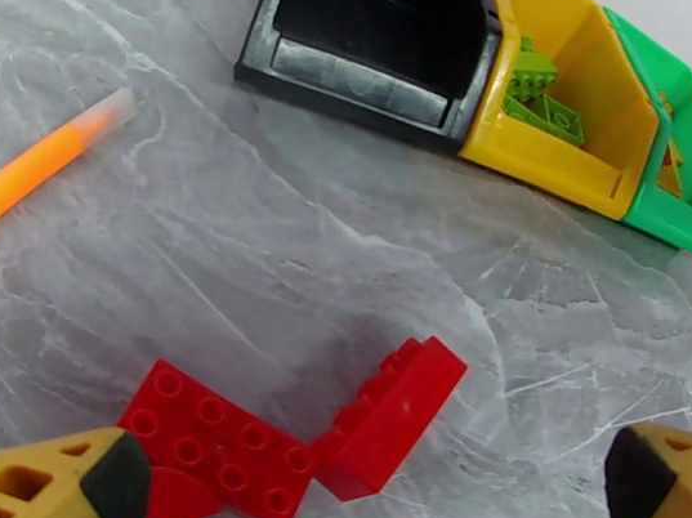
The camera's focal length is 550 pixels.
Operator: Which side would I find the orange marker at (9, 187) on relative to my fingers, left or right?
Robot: left
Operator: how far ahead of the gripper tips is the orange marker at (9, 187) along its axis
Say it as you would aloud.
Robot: one hundred millimetres
